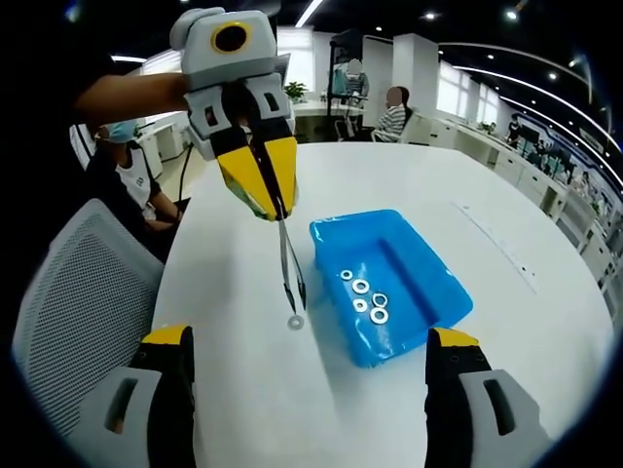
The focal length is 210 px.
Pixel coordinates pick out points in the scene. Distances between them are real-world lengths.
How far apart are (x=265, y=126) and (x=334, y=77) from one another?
188.9 centimetres

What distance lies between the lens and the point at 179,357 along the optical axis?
66mm

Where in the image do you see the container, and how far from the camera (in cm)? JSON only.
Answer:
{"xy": [423, 278], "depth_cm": 21.4}

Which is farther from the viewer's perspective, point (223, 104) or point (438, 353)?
point (223, 104)

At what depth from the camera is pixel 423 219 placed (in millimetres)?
337

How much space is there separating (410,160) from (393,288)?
534 mm

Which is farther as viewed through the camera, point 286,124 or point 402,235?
point 402,235

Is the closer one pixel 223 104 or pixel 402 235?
pixel 223 104

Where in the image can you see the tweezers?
[285, 253]

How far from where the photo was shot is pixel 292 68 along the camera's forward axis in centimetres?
292.2

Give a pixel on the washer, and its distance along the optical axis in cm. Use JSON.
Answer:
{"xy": [295, 322], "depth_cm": 19.9}

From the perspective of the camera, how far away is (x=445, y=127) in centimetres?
228.3

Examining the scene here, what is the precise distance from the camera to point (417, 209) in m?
0.365

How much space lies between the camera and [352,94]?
1.550 metres

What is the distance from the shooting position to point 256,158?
0.367 feet

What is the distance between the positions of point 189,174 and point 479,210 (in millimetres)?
3026

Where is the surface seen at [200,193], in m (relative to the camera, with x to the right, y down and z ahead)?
(-0.257, -0.103, 0.412)

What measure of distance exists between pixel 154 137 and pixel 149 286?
346.5cm

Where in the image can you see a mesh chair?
[83,292]

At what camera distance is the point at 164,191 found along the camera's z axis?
206.3 centimetres

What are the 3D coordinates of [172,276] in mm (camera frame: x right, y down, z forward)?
(-195, 53, 236)
